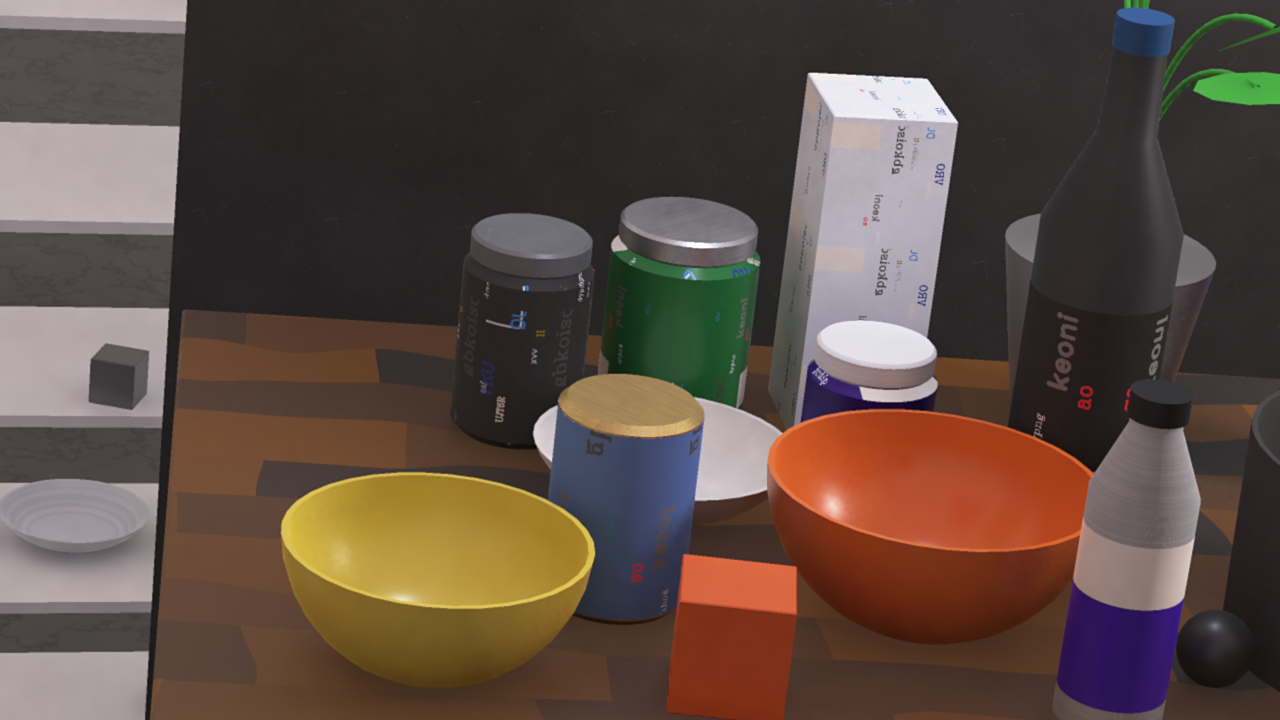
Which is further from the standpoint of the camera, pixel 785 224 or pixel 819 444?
pixel 785 224

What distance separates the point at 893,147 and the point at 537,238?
20.4cm

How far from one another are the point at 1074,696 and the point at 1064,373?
0.208 meters

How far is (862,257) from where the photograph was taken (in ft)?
6.700

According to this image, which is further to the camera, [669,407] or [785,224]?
[785,224]

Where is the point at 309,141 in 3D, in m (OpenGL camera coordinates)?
(-0.213, 0.141, -2.350)

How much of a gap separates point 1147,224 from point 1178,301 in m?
0.192

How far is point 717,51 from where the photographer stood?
235.0 cm

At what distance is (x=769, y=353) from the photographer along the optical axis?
7.232ft

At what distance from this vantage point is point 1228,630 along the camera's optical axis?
5.990 feet

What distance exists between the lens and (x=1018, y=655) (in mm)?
1856

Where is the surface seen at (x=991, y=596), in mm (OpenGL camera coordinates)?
(174, -117, -1802)

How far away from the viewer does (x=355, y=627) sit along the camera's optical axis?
67.36 inches

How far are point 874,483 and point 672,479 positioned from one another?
0.551ft

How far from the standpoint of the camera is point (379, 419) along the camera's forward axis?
205.1 centimetres

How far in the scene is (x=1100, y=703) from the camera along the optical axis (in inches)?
69.86

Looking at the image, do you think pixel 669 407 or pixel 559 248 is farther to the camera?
pixel 559 248

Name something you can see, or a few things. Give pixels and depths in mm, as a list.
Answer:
- bottle [1131, 565]: 1745 mm
- bowl [435, 564]: 1832 mm
